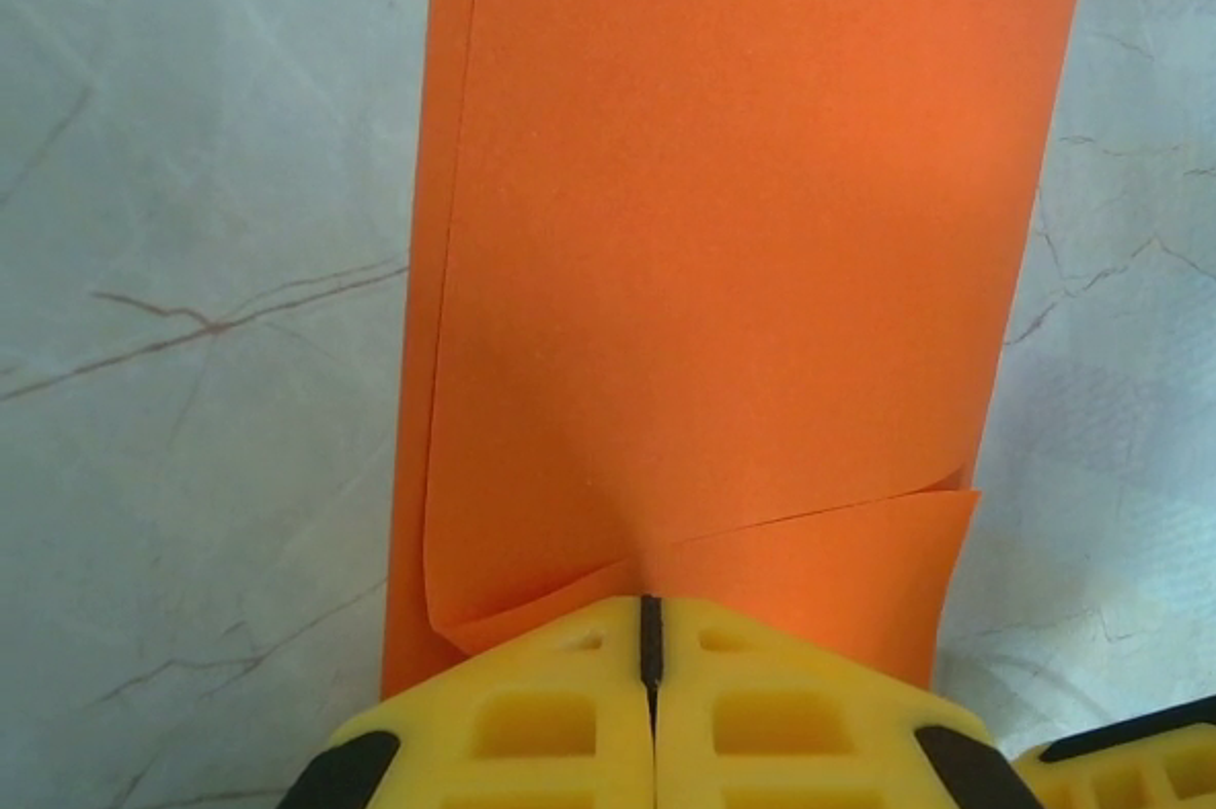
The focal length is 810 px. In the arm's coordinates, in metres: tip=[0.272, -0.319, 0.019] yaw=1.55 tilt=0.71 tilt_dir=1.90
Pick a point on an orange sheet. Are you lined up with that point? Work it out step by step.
Orange sheet: pixel (742, 79)
Going straight down, the gripper lands at: (638, 632)
Gap right in the image ≈ 0.013 m
Gap up in the image ≈ 0.063 m
Image right, in the arm's axes = (cos(yaw), sin(yaw)) = (cos(1.55), sin(1.55)) = (0.021, 1.000)
Image up, in the arm's axes = (-sin(yaw), cos(yaw)) = (-1.000, 0.021)
Move = gap right · image right + gap up · image up = 0.013 · (0.021, 1.000) + 0.063 · (-1.000, 0.021) = (-0.063, 0.014) m
Goal = tip + move = (0.272, -0.319) + (-0.063, 0.014) = (0.209, -0.305) m
Distance to move = √((-0.063)² + 0.014²) = 0.065 m
Lined up (within 0.02 m)? 0.065 ≥ 0.02, so no
